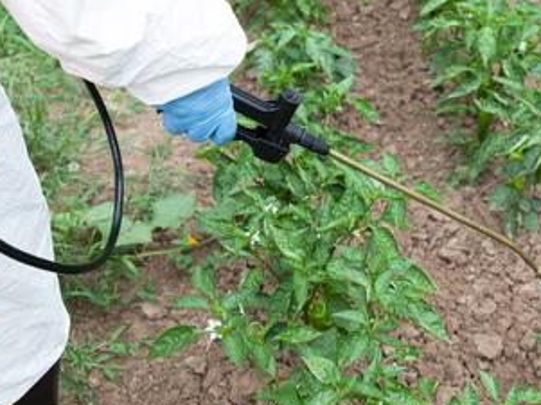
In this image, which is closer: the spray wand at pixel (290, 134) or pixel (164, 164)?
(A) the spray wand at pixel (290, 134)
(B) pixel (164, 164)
A
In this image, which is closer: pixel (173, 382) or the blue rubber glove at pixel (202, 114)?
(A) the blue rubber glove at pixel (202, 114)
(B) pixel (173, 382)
A
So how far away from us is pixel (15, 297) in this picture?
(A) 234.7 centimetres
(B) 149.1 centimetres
B
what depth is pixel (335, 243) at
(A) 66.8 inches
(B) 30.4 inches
A
